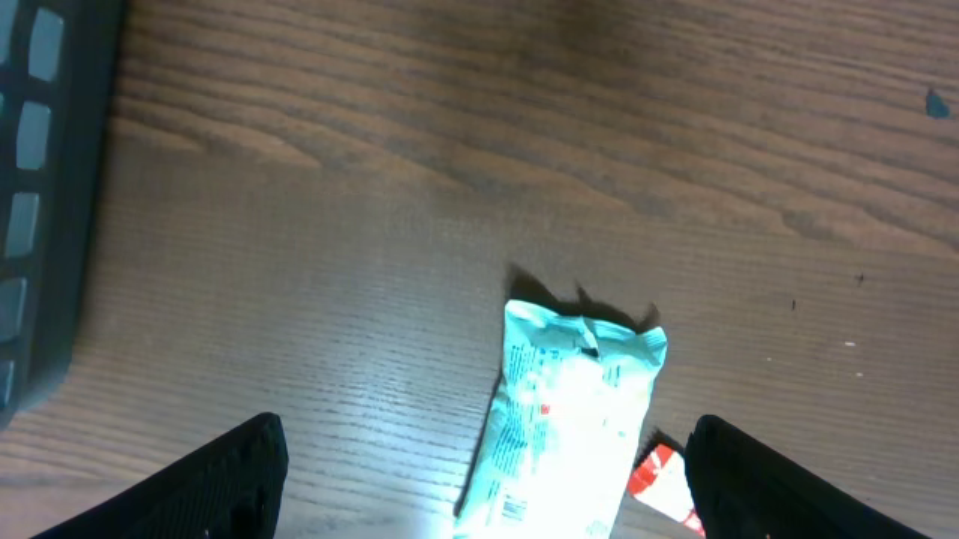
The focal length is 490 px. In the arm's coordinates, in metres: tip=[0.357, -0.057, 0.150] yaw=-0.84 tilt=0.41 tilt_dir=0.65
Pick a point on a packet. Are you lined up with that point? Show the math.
Packet: at (580, 366)
Going straight down, the gripper lands at: (470, 318)
Offset right in the image ≈ 0.052 m
Offset up in the image ≈ -0.018 m
Image right, in the arm's axes = (cos(yaw), sin(yaw)) = (cos(-0.84), sin(-0.84)) = (0.667, -0.745)
Image up, in the arm's axes = (-sin(yaw), cos(yaw)) = (0.745, 0.667)
Move = offset right × image right + offset up × image up = 0.052 × (0.667, -0.745) + (-0.018) × (0.745, 0.667) = (0.021, -0.051) m
New position = tip + move = (0.357, -0.057) + (0.021, -0.051) = (0.378, -0.108) m
Distance to move = √(0.021² + (-0.051)²) = 0.055 m
Lined up (within 0.02 m)? 0.055 ≥ 0.02, so no
